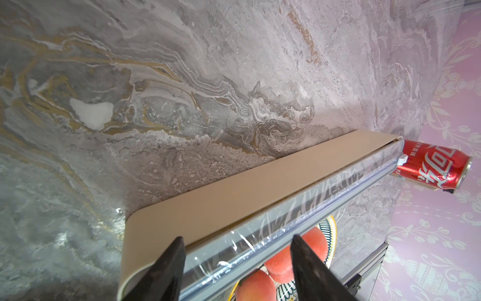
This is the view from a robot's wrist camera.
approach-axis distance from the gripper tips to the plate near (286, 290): 3in
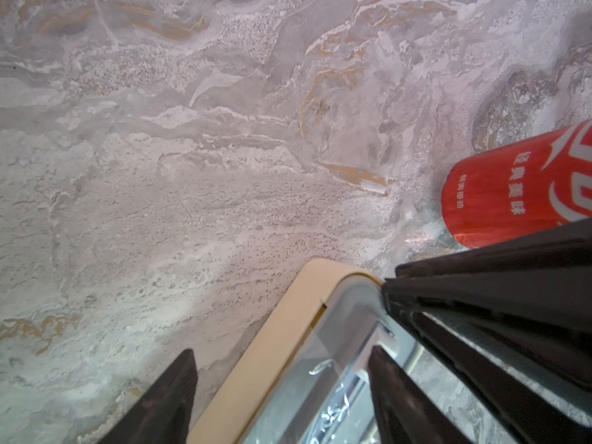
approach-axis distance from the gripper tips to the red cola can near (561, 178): 2in
